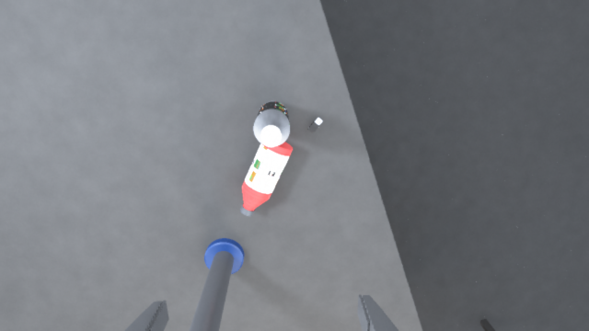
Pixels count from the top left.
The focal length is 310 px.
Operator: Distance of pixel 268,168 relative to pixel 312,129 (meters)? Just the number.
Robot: 0.12
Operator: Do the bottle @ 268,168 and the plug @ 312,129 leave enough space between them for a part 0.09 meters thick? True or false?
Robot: false
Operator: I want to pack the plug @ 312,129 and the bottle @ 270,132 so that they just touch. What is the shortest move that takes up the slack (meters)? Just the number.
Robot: 0.05
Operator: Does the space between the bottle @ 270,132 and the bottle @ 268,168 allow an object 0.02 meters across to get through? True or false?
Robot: false
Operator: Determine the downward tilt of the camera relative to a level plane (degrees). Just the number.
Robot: 71
